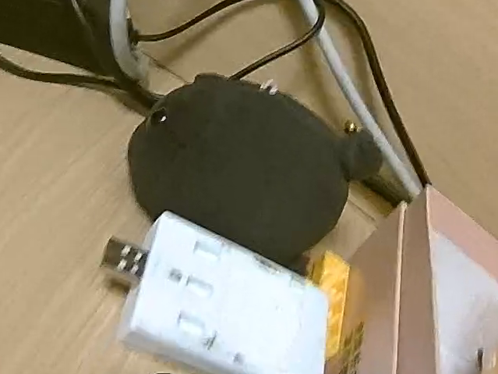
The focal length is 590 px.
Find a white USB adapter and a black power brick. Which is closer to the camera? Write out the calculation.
White USB adapter: pixel (215, 308), depth ≈ 20.0 cm
Black power brick: pixel (12, 5), depth ≈ 25.6 cm
Comparison: 20.0 < 25.6
Closer to the camera: white USB adapter
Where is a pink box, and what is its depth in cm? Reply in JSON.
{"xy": [432, 272], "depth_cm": 21.2}
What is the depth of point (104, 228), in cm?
22.8
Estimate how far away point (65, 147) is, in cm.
24.7
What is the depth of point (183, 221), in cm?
21.1
